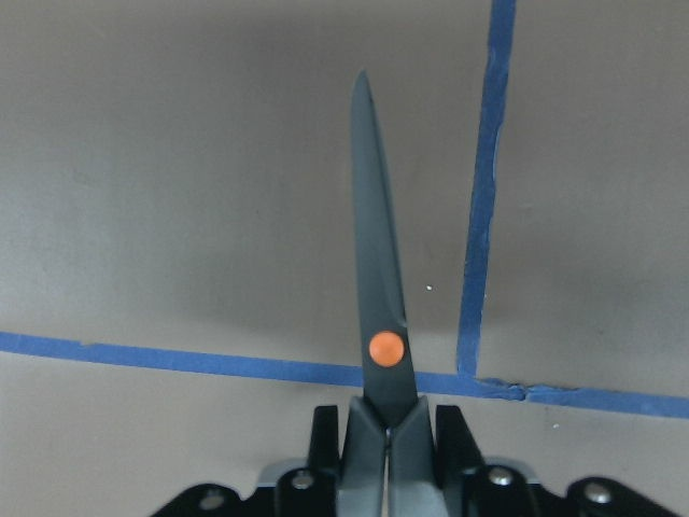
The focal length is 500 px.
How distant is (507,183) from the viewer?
22.3 centimetres

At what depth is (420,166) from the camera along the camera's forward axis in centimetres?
22.5

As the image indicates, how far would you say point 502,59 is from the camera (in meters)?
0.217

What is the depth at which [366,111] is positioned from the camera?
0.697 feet

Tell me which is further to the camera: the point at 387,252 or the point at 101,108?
the point at 101,108

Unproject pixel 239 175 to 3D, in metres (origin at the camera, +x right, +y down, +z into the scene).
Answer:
(-0.051, -0.038, 0.231)

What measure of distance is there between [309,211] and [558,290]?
4.71 inches

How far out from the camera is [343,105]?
22.4 centimetres

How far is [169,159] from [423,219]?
4.78 inches

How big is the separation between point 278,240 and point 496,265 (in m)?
0.102

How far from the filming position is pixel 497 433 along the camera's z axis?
0.235 m

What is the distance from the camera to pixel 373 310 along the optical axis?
0.501ft

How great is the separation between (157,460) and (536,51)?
0.264 m

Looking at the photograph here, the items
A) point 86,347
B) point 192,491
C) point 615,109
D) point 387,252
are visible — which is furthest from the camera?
point 86,347

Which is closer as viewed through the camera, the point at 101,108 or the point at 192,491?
the point at 192,491

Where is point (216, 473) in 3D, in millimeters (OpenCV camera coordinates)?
(-66, 108, 249)

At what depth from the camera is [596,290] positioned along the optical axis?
226 millimetres
